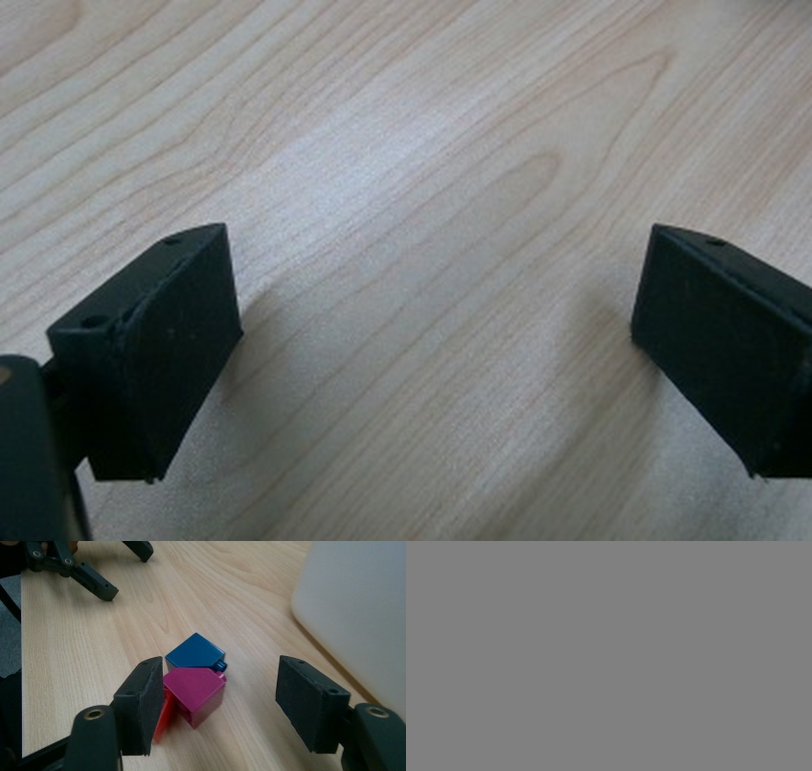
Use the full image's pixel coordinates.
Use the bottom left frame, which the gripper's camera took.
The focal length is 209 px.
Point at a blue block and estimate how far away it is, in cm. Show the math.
Pixel: (195, 653)
Opposite edges: (169, 652), (219, 648)
Apparent span = √((219 − 169)² + (652 − 648)²) = 50 px
Real span ≈ 3.5 cm
Distance = focal length × real span / apparent span = 209 × 3.5 / 50 = 14.6 cm
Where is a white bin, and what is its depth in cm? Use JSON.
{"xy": [355, 613], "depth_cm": 13.7}
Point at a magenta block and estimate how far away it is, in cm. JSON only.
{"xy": [194, 695], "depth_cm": 12.5}
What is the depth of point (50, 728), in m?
0.144
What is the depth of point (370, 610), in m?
0.126
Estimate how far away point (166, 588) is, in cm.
23.8
